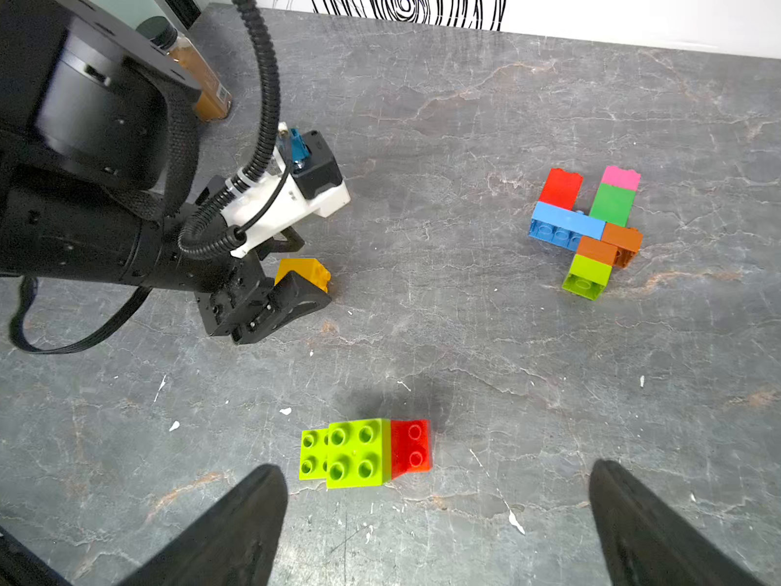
Which is closest to the camera between the lime square brick located at [360, 440] and the pink brick located at [620, 177]?
The lime square brick
Would the lime square brick located at [360, 440] make it through a 0.02 m-wide passage? (yes/no)
No
Any idea how far the pink brick located at [620, 177] is from the lime square brick located at [360, 440]? Roughly is fine.
0.31 m
